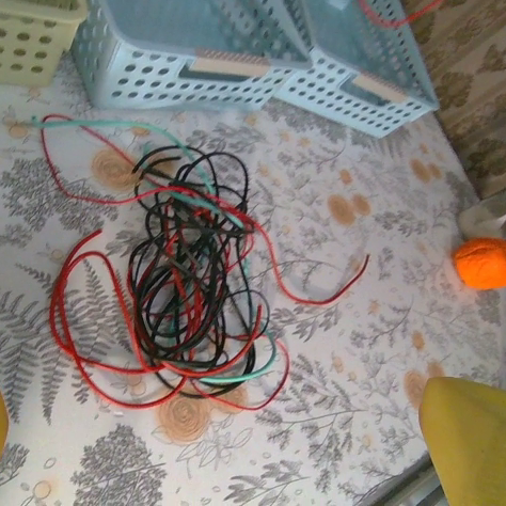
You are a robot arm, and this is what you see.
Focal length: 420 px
Seen in this image, does the blue basket seen at [180, 51] lie left or right of the gripper?
left

Against the yellow basket seen at [26, 33], is the blue basket seen at [180, 51] positioned right or left in this shot?
right

